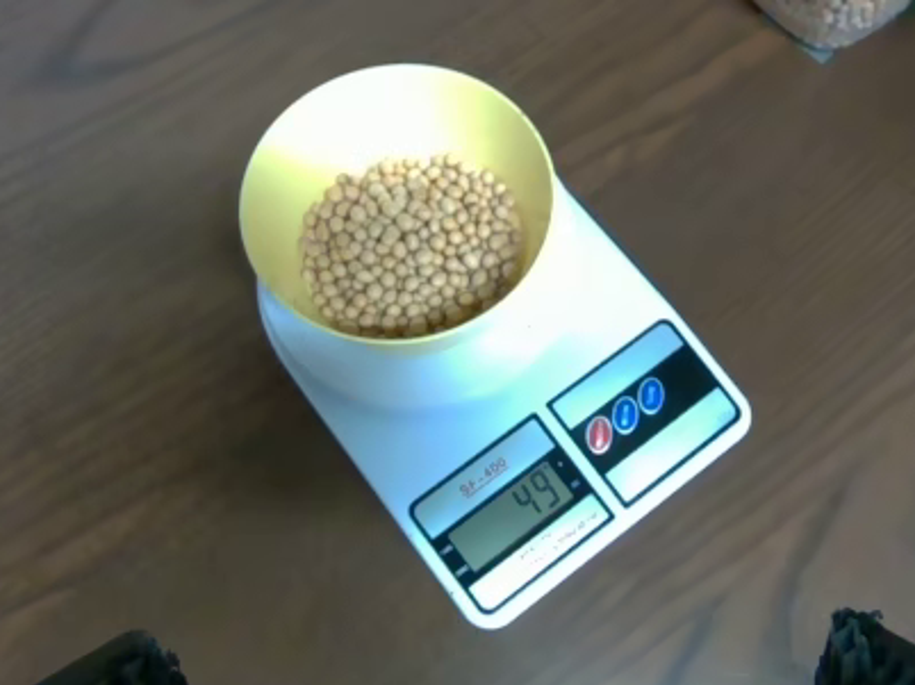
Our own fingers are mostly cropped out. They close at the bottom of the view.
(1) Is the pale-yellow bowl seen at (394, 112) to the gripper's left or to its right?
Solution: Easy: left.
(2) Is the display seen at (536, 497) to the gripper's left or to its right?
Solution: Easy: right.
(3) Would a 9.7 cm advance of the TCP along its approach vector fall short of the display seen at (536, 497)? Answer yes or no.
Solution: Yes.
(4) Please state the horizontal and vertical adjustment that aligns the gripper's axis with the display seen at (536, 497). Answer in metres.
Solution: The gripper should go 0.016 m to the right and 0.096 m down.
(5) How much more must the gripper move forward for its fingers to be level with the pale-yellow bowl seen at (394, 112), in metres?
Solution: It's 0.259 m.
